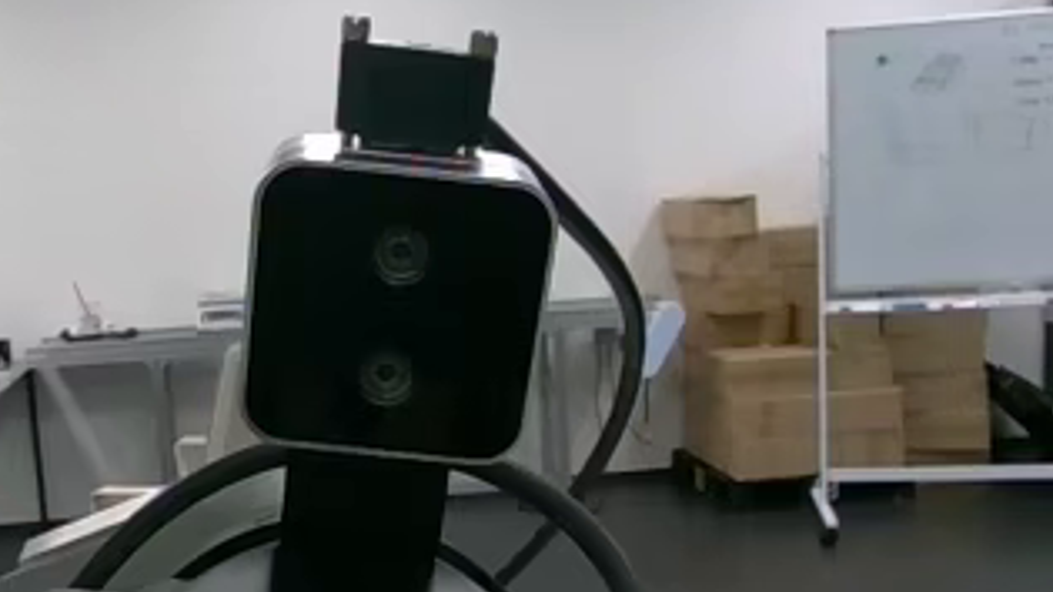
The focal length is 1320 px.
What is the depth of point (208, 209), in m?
4.934
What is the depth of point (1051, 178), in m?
4.307
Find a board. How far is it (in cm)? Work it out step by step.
Pixel: (944, 155)
Endpoints: (989, 18), (997, 289)
Apparent size = sqrt((997 - 989)^2 + (289 - 18)^2) = 271 px
Actual size: about 88.4 cm
Distance from the camera = focal length * actual size / apparent size = 1320 * 88.4 / 271 = 430.6 cm
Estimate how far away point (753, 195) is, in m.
5.068
